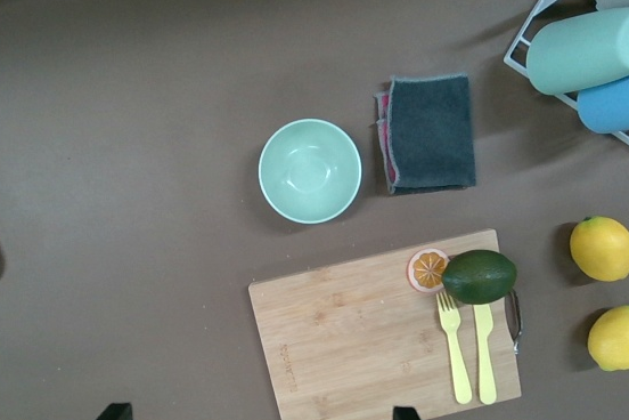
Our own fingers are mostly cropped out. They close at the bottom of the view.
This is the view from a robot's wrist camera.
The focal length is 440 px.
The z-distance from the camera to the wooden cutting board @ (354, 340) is 583 mm.
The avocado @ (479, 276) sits 417 mm from the gripper's fingertips.
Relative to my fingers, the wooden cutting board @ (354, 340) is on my right.
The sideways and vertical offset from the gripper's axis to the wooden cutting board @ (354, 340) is 93 mm to the right and 99 mm down.
